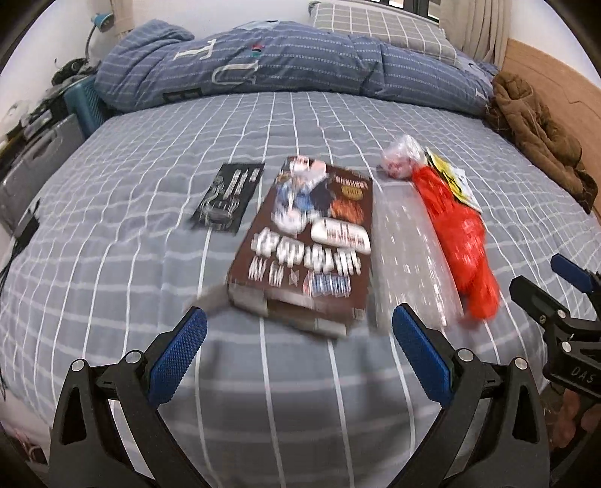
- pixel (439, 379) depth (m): 0.060
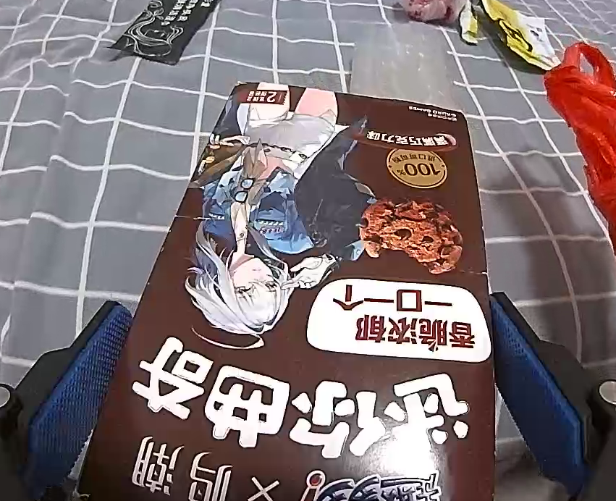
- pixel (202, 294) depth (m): 0.109
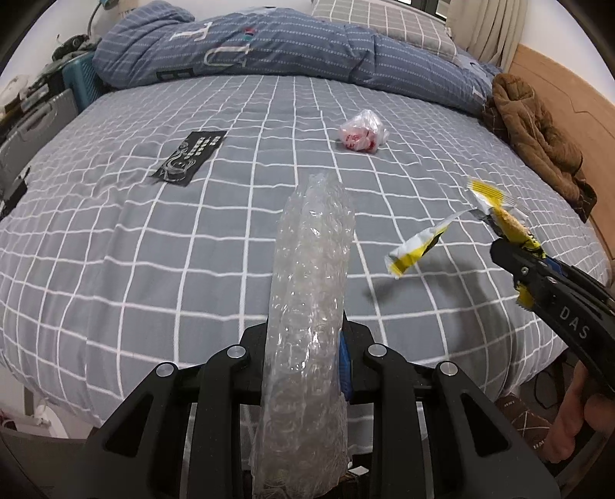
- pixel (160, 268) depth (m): 0.164
